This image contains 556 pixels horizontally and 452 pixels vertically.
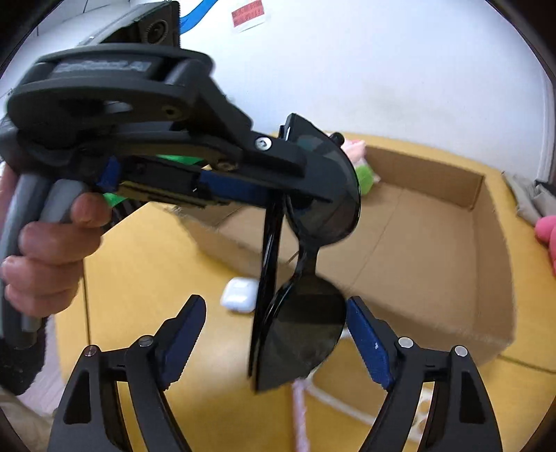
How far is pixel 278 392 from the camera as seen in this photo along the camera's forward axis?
6.43 inches

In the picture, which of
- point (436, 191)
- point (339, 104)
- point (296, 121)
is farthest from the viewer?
point (339, 104)

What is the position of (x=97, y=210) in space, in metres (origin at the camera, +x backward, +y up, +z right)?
(-0.077, 0.014, -0.088)

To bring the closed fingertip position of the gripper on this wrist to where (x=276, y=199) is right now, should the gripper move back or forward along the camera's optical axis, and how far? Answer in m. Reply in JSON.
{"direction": "back", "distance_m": 0.033}

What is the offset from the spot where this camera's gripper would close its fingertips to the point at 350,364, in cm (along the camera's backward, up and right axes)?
(-4.2, -8.4, 7.0)

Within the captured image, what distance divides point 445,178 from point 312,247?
1.255 ft

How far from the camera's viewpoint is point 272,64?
80.8 centimetres

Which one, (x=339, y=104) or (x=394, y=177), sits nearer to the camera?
(x=394, y=177)

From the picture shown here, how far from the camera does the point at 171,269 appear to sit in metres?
0.32

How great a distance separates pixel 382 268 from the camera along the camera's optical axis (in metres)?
0.25

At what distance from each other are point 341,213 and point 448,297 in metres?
0.22

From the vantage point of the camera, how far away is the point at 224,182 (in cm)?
9.5

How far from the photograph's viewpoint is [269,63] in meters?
0.81

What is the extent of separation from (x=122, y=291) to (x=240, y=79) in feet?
3.97

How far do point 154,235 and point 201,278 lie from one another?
211 millimetres

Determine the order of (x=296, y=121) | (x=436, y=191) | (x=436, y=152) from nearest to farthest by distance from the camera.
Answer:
1. (x=296, y=121)
2. (x=436, y=191)
3. (x=436, y=152)

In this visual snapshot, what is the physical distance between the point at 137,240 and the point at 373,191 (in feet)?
1.73

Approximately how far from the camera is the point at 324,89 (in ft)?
2.51

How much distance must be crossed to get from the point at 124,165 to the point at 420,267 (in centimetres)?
31.6

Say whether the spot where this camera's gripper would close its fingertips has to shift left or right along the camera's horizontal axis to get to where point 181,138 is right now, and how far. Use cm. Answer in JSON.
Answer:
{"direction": "left", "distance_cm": 2.7}

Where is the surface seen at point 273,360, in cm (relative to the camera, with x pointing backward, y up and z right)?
(-10.1, -6.4, -0.1)

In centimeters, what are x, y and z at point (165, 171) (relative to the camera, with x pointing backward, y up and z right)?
(-9.3, 3.4, -5.5)

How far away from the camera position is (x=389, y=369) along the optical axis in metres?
0.06

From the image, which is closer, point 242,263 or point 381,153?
point 242,263

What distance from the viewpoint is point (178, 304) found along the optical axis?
263 mm

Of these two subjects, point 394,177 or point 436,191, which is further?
point 394,177

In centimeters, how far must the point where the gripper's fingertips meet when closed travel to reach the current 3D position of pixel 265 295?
2.7
